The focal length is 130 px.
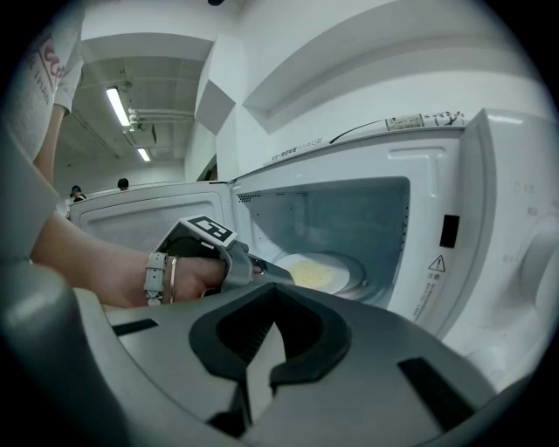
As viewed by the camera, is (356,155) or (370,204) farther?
(370,204)

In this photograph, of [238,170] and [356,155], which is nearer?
[356,155]

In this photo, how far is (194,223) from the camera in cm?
14.4

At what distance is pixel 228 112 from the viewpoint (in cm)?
59.3

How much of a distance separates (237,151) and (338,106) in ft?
1.529

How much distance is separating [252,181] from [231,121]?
612 mm

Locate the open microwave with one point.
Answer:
(489, 218)

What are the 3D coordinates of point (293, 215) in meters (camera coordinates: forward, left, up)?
(0.427, -0.049, 0.014)

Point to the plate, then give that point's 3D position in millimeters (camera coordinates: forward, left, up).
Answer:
(344,271), at (228, -126, -100)

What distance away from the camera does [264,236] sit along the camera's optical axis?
0.360m

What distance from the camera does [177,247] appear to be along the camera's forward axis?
136mm

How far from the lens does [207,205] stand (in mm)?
248

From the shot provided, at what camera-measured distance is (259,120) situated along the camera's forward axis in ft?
2.001

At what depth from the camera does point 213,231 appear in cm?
15.4

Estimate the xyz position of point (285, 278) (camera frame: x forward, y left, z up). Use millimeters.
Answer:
(193, -10, -90)

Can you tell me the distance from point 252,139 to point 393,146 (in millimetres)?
673

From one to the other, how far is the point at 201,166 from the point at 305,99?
66.09 inches

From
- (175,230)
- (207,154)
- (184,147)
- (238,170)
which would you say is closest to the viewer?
(175,230)

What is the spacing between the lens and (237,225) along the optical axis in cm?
28.6
